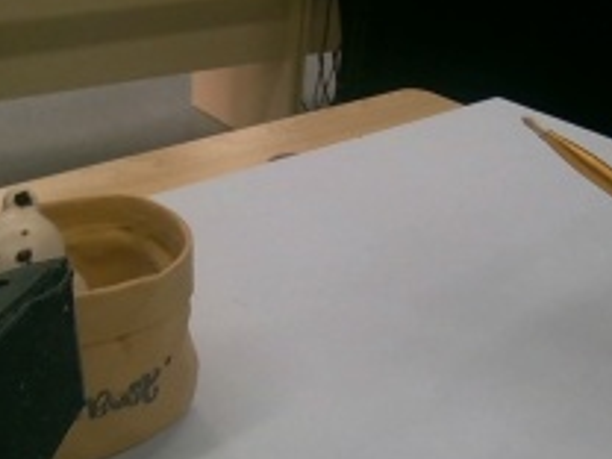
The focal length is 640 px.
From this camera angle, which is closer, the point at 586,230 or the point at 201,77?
the point at 586,230

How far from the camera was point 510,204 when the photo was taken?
44.7 centimetres

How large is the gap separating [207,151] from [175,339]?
32.3 cm

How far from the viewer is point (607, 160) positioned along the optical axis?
0.53 meters

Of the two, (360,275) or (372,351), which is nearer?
(372,351)

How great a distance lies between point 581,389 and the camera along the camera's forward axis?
28.9 cm

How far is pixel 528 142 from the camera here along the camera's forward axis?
55.0cm

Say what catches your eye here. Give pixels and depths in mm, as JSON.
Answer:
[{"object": "cup", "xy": [116, 325], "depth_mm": 204}]

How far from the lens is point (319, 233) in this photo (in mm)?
391

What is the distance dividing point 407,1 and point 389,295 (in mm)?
1304

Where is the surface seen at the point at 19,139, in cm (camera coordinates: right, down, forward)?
(-94.3, -29.2, 212.4)

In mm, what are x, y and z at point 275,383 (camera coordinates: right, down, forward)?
(-13, 68, 276)

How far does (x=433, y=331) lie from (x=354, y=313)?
41mm

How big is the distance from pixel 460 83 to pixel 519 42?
165mm

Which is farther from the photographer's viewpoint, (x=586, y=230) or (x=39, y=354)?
(x=586, y=230)

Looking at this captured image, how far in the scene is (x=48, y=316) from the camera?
87 mm

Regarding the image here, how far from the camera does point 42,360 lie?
0.09m

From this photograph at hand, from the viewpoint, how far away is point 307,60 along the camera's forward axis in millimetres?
2005
